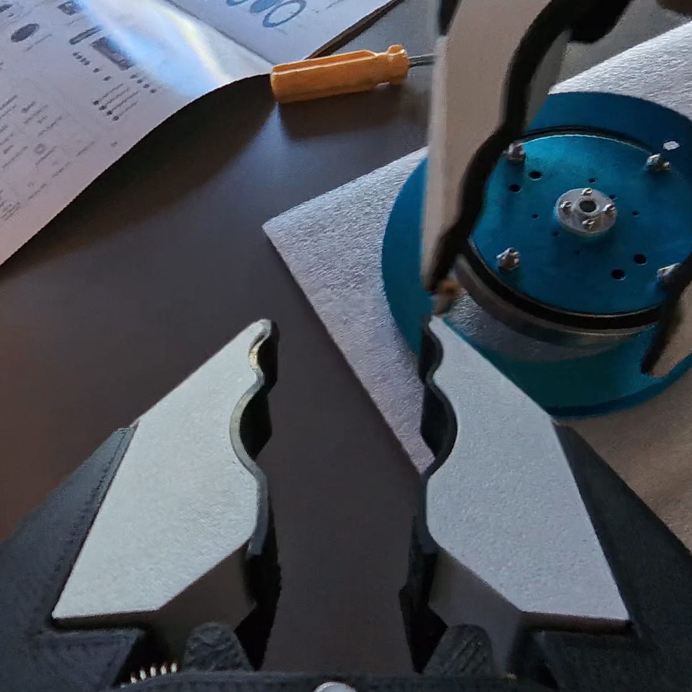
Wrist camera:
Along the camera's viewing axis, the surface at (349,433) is 17.4 centimetres out.
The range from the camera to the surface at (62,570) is 6.8 centimetres.
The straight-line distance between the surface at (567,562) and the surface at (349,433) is 11.1 centimetres.
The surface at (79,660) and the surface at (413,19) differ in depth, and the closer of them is the surface at (79,660).
